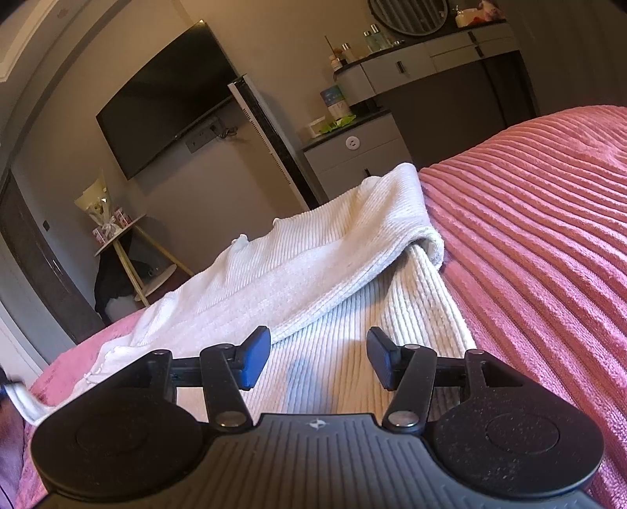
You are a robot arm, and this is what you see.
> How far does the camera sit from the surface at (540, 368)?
9.2 cm
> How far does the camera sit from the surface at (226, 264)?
36.4 cm
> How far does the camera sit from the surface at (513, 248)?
15.1 cm
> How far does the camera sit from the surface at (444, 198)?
25.0 cm
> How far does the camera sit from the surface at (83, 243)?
196.1 cm
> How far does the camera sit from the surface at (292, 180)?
137.5 cm
